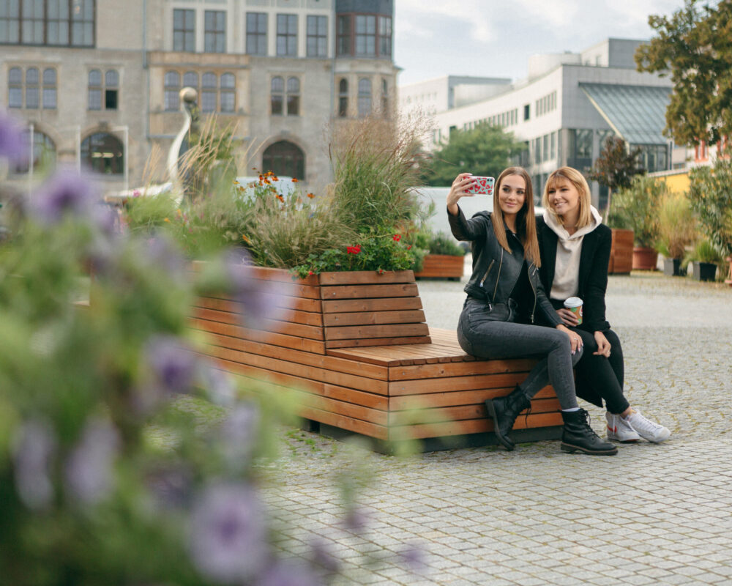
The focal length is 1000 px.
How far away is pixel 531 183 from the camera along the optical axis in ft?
19.5

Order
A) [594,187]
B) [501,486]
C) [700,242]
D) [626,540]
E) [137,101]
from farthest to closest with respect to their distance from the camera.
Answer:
[594,187], [137,101], [700,242], [501,486], [626,540]

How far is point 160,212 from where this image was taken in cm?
873

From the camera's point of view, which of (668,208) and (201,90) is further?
(201,90)

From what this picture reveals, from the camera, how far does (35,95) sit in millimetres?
56531

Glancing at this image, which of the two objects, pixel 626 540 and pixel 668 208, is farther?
pixel 668 208

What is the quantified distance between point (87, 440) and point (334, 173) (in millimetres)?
5893

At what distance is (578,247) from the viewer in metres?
6.16

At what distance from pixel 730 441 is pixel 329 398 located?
2.43 meters

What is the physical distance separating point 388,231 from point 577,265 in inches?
47.9

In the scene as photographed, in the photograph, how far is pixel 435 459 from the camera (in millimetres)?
5516

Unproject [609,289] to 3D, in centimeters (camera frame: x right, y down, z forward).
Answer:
(513, -7, 2112)

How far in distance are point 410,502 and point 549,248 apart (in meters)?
2.24

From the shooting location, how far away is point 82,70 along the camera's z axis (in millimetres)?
56750

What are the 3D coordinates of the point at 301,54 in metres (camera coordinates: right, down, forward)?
(-3.79, -14.09, 59.22)

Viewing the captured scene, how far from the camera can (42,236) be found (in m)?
1.23

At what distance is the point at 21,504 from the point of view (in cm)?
104

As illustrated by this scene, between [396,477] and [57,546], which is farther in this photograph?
[396,477]

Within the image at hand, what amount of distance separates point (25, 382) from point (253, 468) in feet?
1.01

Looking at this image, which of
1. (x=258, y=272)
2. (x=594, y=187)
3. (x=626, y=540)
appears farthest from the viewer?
(x=594, y=187)

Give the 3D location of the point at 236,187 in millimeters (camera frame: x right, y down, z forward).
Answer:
(-1001, -814, 7762)

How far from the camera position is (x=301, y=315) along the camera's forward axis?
20.3 feet

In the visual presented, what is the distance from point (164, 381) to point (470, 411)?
4675 mm
